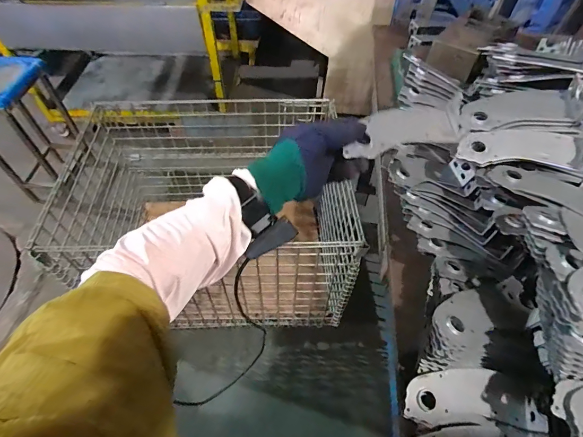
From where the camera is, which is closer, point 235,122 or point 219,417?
point 219,417

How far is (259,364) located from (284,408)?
0.162 meters

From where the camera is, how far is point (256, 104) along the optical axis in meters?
1.112

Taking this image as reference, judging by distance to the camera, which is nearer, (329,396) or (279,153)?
(279,153)

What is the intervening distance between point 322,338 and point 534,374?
0.852m

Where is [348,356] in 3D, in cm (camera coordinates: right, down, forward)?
(21.0, 50.6, 122.4)

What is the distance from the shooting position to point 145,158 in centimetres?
127.6

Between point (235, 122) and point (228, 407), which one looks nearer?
point (228, 407)

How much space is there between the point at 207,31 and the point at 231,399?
143.9cm

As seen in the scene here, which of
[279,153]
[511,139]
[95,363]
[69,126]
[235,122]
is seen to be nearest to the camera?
[95,363]

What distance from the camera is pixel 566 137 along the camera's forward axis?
0.514 metres

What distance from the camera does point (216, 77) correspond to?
162.7cm

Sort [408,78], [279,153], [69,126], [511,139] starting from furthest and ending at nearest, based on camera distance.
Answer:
[69,126] → [408,78] → [511,139] → [279,153]

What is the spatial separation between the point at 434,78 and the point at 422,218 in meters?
0.309

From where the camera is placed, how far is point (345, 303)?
1.025 metres

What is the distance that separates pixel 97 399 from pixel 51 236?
0.782 m

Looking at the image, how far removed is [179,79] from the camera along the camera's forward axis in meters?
1.955

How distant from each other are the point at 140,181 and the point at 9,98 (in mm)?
518

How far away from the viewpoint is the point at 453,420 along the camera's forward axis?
1.436 feet

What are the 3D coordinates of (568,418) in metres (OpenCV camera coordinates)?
(0.290, 0.209, 0.349)

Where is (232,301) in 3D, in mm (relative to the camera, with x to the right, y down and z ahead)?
(-188, 266, 1069)

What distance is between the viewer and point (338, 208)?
1.285 meters

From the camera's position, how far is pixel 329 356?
1226mm
